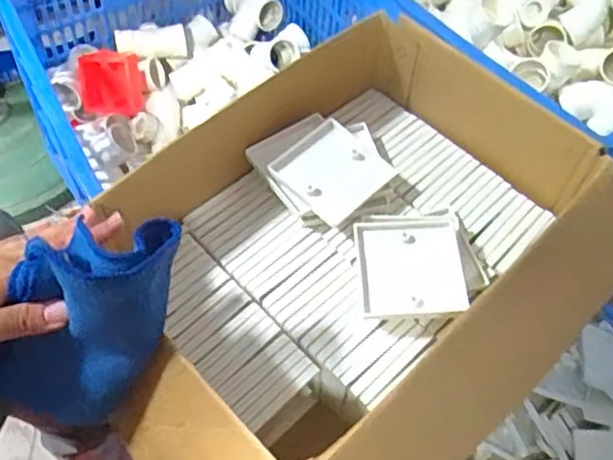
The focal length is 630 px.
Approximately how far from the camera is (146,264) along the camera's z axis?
1.253 feet

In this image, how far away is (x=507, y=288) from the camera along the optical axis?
0.44 metres

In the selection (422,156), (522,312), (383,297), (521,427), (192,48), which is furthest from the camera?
(192,48)

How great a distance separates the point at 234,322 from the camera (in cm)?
52.9

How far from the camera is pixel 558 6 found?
0.93 metres

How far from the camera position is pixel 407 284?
51.0cm

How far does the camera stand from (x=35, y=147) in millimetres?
1121

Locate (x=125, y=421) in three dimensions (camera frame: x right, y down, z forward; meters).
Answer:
(-0.132, 0.140, 0.460)

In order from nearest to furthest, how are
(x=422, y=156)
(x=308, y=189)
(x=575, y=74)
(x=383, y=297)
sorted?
(x=383, y=297), (x=308, y=189), (x=422, y=156), (x=575, y=74)

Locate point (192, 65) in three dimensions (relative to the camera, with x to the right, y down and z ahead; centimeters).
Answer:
(-19.4, -28.2, 108.2)

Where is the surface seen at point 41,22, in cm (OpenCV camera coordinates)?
(-42.1, -33.1, 100.6)

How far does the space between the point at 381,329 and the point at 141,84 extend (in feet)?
2.25

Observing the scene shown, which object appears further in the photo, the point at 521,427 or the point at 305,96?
the point at 521,427

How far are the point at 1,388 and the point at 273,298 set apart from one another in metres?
0.22

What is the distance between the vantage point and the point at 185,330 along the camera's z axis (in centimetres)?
52.7

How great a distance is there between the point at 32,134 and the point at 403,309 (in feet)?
3.00

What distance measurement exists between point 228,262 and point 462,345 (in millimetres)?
224

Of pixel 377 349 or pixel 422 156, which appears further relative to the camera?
pixel 422 156

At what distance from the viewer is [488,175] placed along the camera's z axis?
60.8 centimetres

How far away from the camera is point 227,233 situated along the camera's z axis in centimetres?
57.6

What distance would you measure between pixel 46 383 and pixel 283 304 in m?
0.20

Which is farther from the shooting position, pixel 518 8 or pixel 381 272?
pixel 518 8

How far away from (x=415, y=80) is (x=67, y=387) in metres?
0.41
